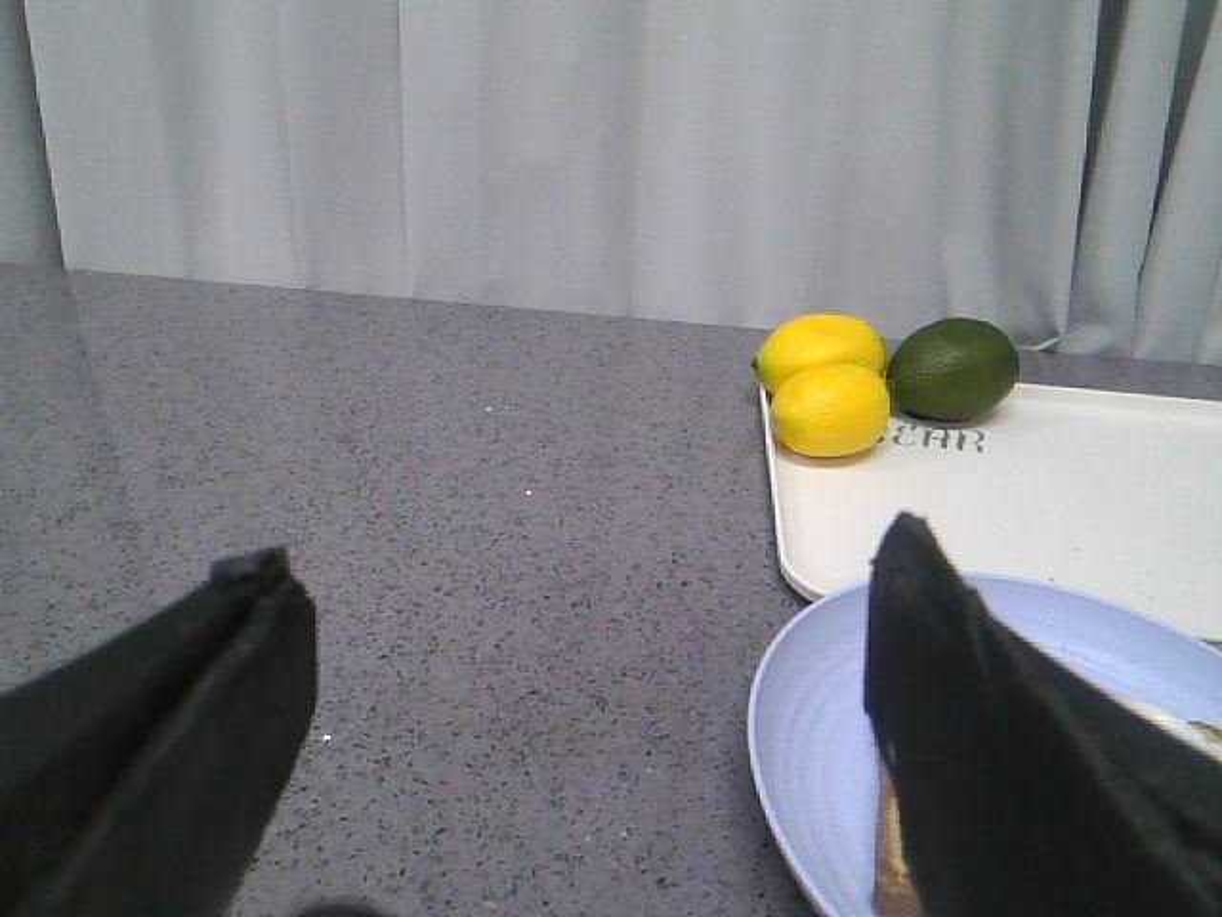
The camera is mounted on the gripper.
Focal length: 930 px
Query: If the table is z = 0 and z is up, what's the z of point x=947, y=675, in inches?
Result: about 9 in
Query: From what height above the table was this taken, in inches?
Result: about 11 in
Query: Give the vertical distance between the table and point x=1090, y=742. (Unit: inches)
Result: about 9 in
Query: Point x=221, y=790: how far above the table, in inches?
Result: about 8 in
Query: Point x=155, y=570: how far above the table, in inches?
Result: about 0 in
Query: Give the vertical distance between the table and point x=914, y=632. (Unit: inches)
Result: about 9 in
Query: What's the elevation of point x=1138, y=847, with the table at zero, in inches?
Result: about 9 in
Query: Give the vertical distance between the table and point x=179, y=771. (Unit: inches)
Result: about 9 in
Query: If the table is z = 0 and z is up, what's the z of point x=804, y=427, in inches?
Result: about 1 in
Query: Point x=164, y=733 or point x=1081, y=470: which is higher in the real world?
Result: point x=164, y=733
